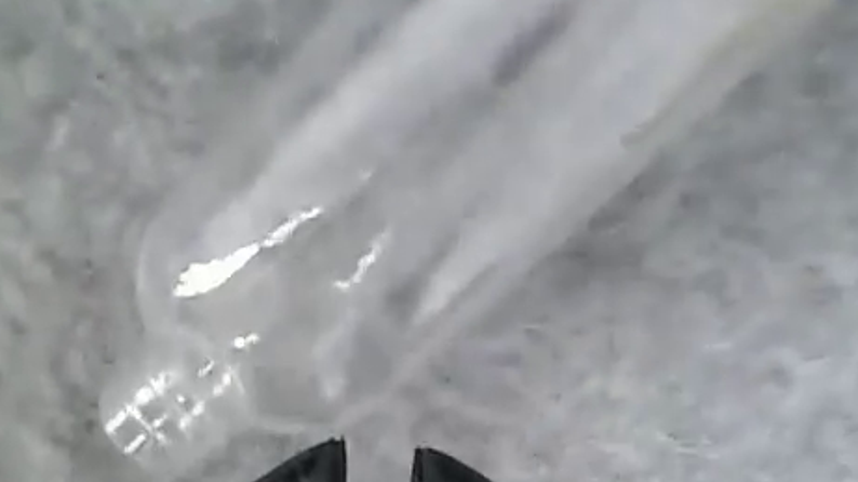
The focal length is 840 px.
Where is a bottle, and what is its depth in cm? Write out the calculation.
Pixel: (542, 34)
Edges: (328, 18), (542, 255)
Size in the image = sqrt((542 - 328)**2 + (255 - 18)**2) = 319 px
Real size ~ 5.0 cm
Distance from the camera = focal length * real size / size in the image = 840 * 5.0 / 319 = 13.2 cm
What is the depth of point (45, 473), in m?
0.16
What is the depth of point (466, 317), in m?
0.14
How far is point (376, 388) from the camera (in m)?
0.15
